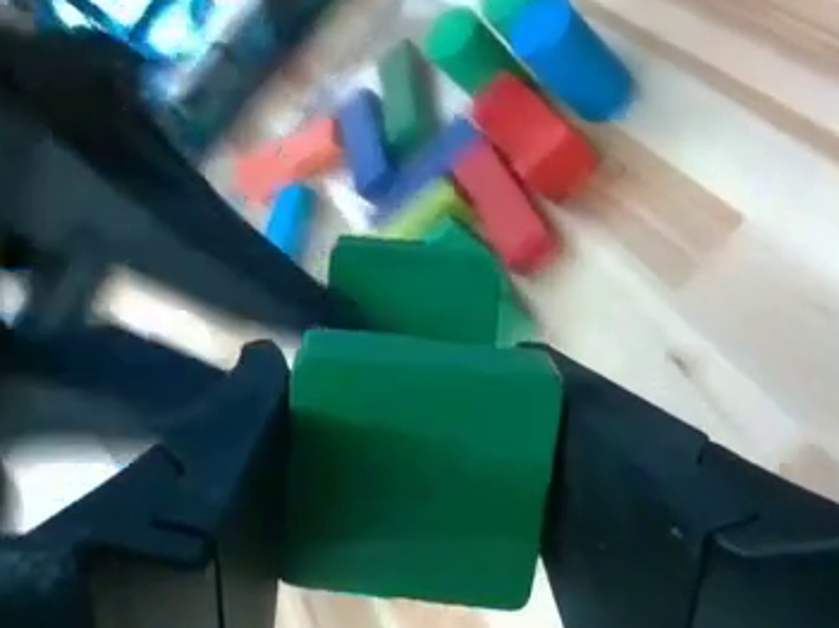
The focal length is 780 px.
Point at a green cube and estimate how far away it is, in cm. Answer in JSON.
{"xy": [424, 419], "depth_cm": 8.7}
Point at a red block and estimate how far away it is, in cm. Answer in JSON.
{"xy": [519, 235], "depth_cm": 33.2}
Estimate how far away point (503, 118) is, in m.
0.350
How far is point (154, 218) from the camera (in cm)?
13.6
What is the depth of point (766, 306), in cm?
26.7
